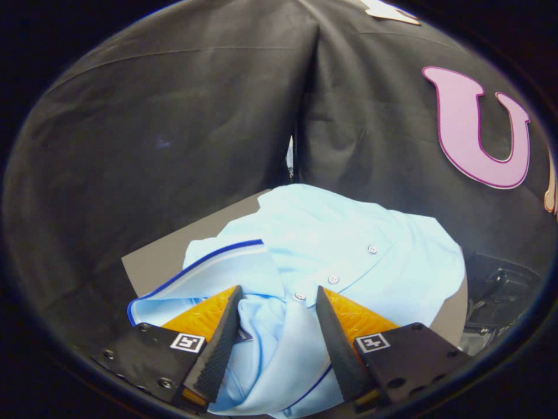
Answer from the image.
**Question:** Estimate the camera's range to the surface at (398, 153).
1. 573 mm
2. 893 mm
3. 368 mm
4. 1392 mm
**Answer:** 3

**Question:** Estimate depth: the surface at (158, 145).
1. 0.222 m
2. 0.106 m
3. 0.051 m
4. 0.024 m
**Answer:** 1

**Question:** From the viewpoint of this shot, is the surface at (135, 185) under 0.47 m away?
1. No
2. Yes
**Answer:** 2

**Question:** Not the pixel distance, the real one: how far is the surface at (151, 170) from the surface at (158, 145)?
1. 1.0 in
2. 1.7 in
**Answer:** 2

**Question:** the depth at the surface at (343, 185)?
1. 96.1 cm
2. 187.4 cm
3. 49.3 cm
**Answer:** 3

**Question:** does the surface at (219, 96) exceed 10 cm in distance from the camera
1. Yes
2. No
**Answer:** 1

